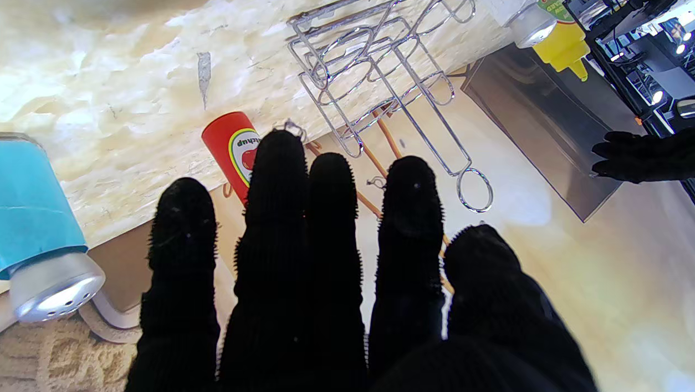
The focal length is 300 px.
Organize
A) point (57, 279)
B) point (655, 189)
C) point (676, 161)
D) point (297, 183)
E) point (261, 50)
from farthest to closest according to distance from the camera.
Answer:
point (655, 189) > point (676, 161) > point (261, 50) > point (57, 279) > point (297, 183)

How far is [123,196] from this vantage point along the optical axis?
0.29 meters

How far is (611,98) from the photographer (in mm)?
913

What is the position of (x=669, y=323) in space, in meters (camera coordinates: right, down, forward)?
(0.677, 0.268, 0.645)

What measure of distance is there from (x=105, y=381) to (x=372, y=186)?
43.7cm

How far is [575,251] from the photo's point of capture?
64.1cm

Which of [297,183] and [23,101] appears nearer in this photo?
[297,183]

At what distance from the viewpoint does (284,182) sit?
0.286 feet

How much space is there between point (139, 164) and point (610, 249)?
870 millimetres

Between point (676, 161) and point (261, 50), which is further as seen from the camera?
point (676, 161)

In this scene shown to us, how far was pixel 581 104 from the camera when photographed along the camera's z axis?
857 mm

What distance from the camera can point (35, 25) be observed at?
0.371ft

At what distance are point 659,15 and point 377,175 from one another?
4.755 feet

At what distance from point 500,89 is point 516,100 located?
0.05 metres

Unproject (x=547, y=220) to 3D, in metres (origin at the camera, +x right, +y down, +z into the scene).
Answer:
(0.421, 0.051, 0.651)

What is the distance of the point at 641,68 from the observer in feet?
3.63

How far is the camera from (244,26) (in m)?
0.18

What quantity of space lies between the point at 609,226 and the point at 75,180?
3.049 ft

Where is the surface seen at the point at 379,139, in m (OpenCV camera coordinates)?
(0.060, -0.108, 0.583)

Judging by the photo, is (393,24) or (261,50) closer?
(261,50)

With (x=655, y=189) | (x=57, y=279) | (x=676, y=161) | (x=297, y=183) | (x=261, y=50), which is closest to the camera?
(x=297, y=183)

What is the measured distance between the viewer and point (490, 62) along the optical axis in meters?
0.81

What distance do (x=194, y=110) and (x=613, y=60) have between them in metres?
1.21
